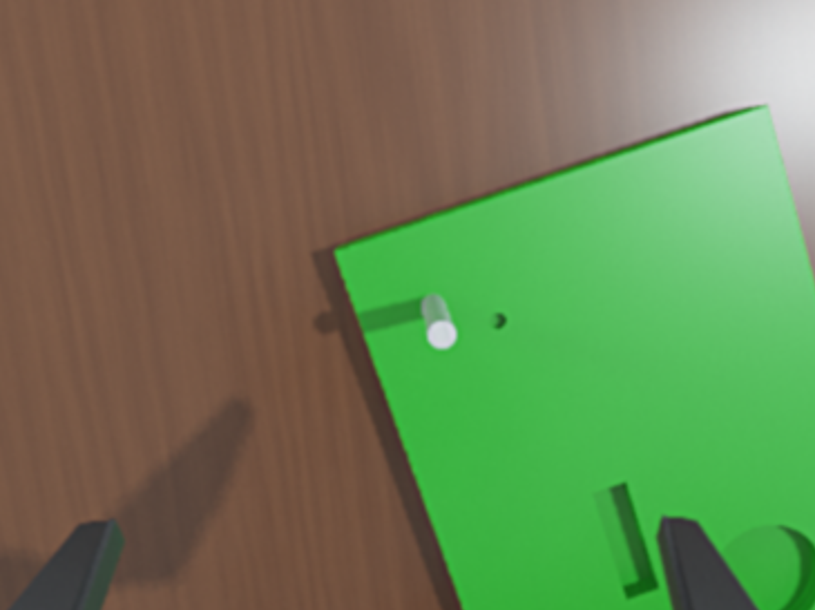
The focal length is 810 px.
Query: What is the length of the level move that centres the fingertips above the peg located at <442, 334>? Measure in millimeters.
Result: ~18 millimetres
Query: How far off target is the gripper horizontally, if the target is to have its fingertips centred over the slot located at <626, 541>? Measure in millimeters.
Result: ~100 millimetres
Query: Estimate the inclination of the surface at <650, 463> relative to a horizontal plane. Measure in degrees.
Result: ~0°
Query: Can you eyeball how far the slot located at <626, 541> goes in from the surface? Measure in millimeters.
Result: ~8 millimetres
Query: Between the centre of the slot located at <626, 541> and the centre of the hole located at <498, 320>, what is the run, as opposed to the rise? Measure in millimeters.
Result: ~83 millimetres
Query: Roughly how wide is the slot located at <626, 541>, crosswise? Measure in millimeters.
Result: ~11 millimetres
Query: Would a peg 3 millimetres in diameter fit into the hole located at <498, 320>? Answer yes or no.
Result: yes
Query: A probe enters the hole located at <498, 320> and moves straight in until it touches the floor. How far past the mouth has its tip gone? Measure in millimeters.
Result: ~4 millimetres
